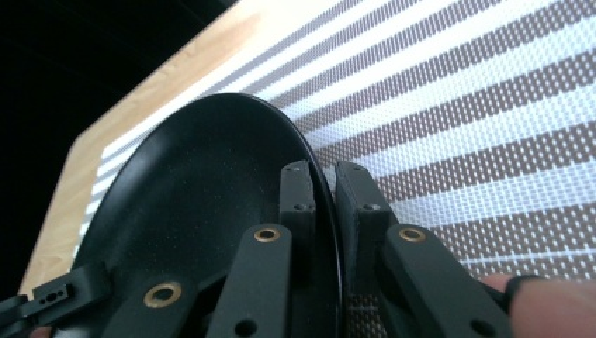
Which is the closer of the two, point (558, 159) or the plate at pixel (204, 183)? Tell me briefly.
It's point (558, 159).
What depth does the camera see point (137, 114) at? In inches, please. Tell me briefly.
The depth is 13 inches.
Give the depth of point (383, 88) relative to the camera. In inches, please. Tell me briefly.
I'd estimate 5 inches.
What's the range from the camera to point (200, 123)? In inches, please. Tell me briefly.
I'd say 7 inches.
